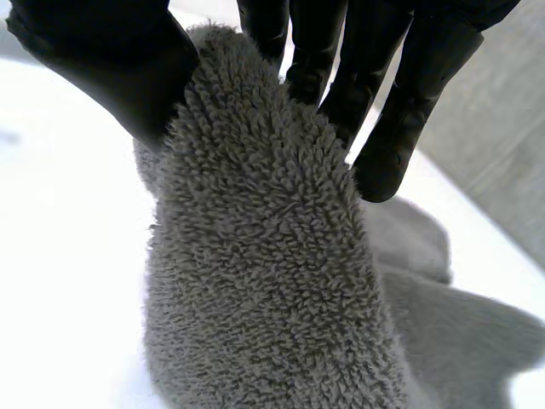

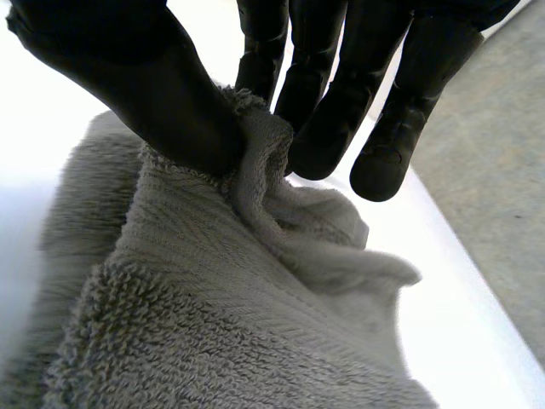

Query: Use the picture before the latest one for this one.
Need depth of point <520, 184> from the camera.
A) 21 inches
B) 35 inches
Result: A
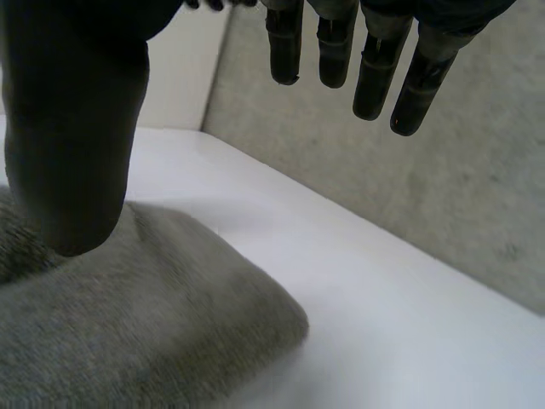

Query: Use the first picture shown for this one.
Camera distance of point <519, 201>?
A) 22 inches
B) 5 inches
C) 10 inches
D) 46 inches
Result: A
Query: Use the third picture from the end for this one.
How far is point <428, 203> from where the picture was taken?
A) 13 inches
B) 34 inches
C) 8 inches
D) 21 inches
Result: D
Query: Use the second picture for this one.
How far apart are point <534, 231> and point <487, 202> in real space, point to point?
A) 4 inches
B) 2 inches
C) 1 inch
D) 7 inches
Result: A
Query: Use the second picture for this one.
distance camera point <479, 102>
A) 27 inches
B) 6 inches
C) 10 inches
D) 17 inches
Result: A
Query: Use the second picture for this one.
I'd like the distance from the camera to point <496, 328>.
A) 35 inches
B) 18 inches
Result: B
